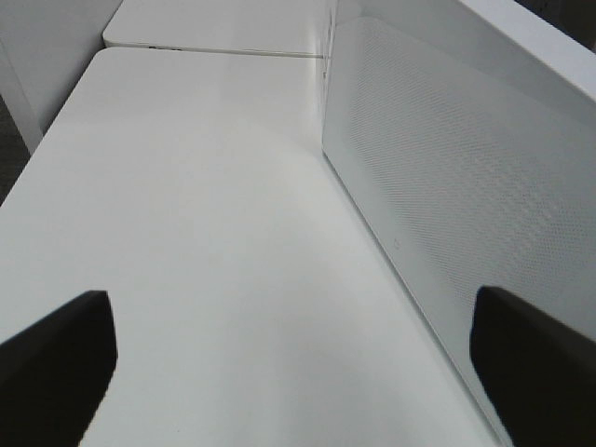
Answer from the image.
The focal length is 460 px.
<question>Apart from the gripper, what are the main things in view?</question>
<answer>A flat white surface and a grey, finely textured panel with a white edge are in view.</answer>
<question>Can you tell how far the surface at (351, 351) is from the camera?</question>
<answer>roughly 38 cm</answer>
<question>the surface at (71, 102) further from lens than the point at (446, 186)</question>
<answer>yes</answer>
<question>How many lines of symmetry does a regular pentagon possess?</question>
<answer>Five lines</answer>
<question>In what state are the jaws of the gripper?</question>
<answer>Open, spread apart</answer>
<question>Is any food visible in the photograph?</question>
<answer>No, no food is visible.</answer>
